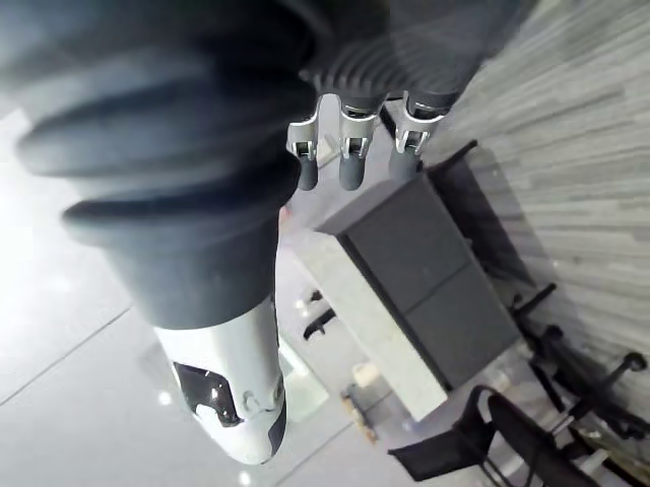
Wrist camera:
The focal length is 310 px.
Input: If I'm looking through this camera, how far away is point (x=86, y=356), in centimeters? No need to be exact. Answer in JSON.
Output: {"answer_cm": 140}
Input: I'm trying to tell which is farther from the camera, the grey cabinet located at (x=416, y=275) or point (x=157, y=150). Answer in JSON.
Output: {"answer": "grey cabinet located at (x=416, y=275)"}
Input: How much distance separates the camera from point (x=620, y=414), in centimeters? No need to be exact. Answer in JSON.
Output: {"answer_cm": 119}
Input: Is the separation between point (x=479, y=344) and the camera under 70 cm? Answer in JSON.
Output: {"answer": false}
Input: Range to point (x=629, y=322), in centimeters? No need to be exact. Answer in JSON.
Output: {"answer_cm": 102}
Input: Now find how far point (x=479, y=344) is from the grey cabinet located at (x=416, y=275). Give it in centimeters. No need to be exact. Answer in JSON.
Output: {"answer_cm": 38}
